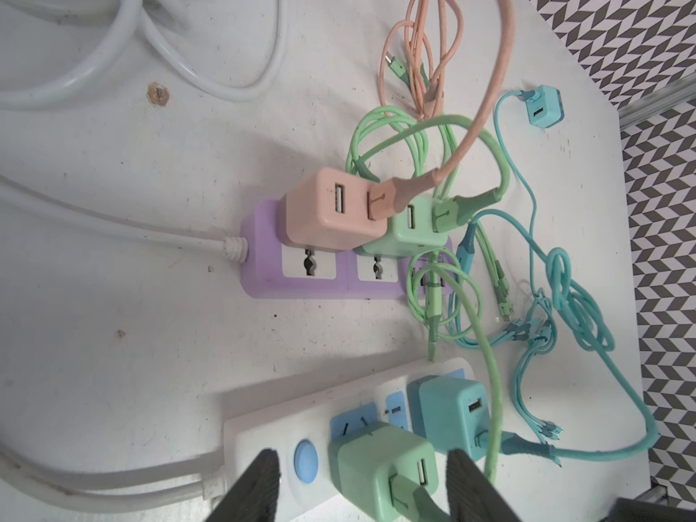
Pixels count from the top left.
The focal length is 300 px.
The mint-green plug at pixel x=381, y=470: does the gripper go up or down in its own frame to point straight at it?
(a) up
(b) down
b
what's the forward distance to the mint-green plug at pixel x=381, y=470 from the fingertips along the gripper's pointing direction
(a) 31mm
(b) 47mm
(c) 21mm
a
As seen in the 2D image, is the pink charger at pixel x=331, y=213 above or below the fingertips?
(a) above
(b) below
a
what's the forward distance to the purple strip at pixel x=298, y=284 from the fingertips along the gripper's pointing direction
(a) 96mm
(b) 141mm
a
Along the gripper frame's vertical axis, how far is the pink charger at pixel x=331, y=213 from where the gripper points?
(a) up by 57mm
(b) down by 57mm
a
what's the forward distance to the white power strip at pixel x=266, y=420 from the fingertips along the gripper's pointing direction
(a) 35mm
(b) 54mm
b
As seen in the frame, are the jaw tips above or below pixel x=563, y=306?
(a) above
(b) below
b
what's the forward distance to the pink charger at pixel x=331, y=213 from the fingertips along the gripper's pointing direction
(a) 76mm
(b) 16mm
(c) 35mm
a
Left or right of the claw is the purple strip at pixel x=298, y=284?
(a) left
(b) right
a
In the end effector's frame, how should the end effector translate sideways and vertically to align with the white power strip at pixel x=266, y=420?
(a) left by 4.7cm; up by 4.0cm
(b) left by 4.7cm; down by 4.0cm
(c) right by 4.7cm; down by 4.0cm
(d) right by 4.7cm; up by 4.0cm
b
